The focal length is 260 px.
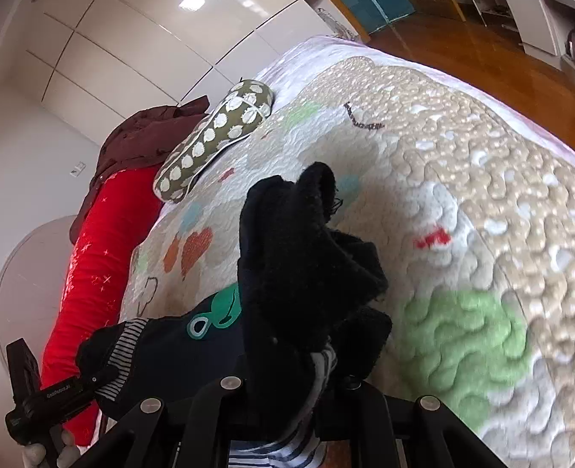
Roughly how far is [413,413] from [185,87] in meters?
2.209

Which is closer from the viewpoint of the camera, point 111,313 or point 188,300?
point 188,300

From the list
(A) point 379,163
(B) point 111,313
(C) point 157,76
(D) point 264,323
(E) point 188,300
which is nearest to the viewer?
(D) point 264,323

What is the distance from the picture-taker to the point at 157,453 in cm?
4.7

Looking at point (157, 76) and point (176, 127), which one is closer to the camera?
point (176, 127)

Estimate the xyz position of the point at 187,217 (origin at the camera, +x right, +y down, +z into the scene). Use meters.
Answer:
(-0.206, -0.038, 0.516)

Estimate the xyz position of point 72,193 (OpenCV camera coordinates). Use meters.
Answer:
(-1.676, -0.380, 1.523)

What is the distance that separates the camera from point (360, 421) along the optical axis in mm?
58

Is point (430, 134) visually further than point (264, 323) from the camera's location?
Yes

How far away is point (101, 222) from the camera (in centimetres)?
65.2

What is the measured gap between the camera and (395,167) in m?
0.195

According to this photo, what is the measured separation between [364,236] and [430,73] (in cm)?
21.8

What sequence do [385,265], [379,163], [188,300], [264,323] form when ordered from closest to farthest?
[264,323] < [385,265] < [379,163] < [188,300]

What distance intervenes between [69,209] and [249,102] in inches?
71.43

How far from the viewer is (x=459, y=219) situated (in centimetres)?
13.9

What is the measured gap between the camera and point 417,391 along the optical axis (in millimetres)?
106

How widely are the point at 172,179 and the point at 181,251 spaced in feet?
0.905

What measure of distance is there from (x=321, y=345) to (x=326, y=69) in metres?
0.546

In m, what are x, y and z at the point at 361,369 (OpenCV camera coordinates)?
(0.032, 0.057, 0.098)

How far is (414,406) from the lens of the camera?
0.218 ft

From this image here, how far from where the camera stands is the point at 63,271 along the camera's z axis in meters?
1.223

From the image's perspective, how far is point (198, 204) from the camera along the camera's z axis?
0.504 m

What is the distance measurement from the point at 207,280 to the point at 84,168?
225.6cm
